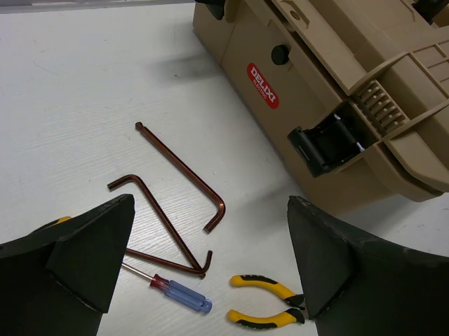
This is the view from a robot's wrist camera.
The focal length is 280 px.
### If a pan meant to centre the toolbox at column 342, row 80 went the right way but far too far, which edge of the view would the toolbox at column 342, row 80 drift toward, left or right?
left

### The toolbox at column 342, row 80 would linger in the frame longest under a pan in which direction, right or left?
right

